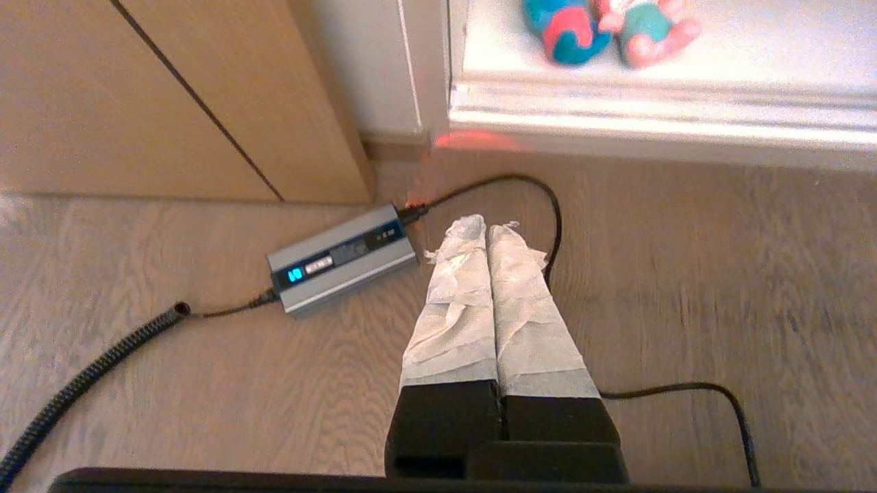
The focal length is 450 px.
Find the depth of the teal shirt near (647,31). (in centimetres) About 70.4 cm
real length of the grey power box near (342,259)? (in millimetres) About 222 mm
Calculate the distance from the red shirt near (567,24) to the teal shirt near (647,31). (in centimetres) About 12.8 cm
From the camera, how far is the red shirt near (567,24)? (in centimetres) About 70.5 cm
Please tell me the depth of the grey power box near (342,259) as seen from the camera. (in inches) About 27.7 in
